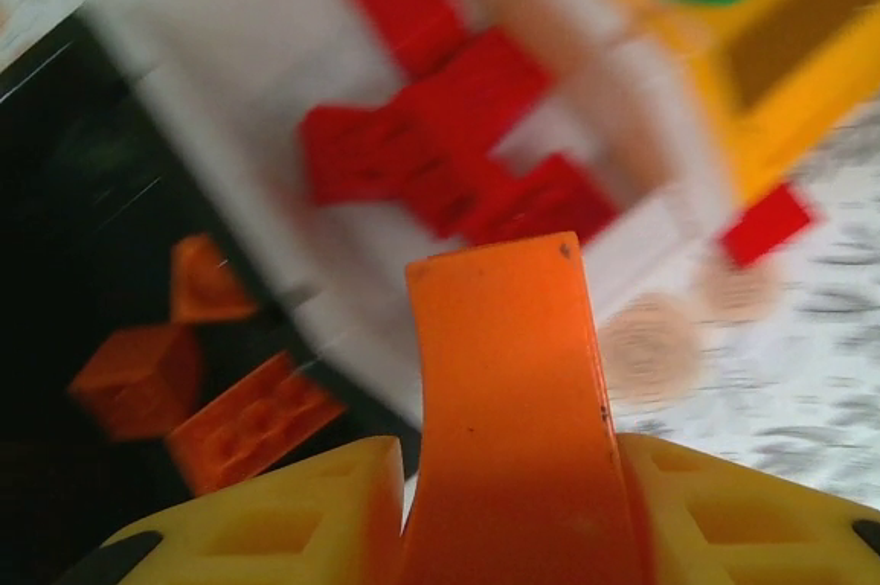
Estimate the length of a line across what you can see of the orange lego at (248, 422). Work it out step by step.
True size ≈ 3.0 cm
Edge pixels: (226, 392), (276, 459)
Apparent size = √((276 - 226)² + (459 - 392)²) = 84 px
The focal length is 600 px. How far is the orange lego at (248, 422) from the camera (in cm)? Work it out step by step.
Distance from the camera = focal length · true size / apparent size = 600 · 3.0 / 84 = 21.4 cm
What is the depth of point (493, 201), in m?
0.209
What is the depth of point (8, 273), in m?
0.242
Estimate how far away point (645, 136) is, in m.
0.178
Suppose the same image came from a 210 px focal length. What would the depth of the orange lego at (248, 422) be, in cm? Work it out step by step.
Distance from the camera = focal length · true size / apparent size = 210 · 3.0 / 84 = 7.5 cm
